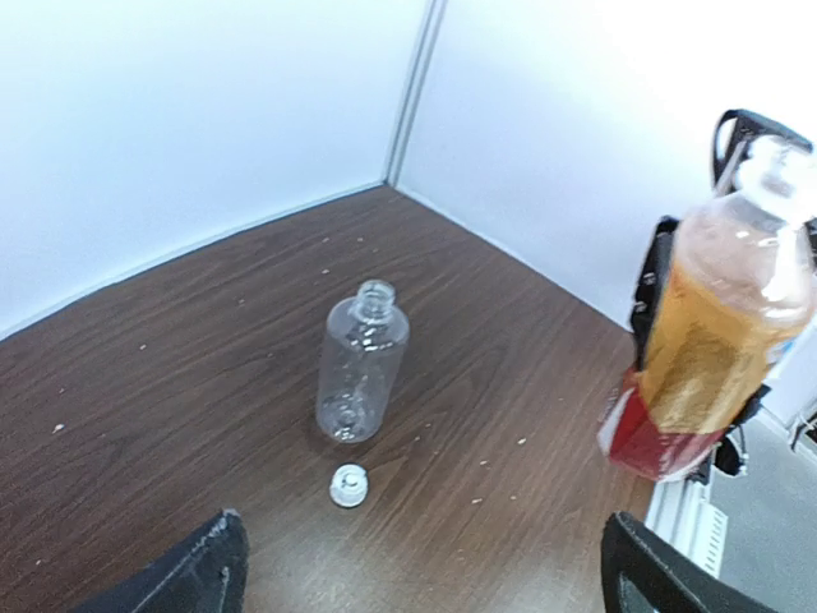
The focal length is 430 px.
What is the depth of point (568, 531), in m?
0.394
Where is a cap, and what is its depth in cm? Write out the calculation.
Position in the image: (349, 487)
Edges: (329, 485), (368, 485)
Size in pixels = 368 - 329 = 39 px
Real size ≈ 3.4 cm
Depth = focal length * real size / size in pixels = 430 * 3.4 / 39 = 37.5 cm
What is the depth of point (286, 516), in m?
0.340
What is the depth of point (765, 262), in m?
0.107
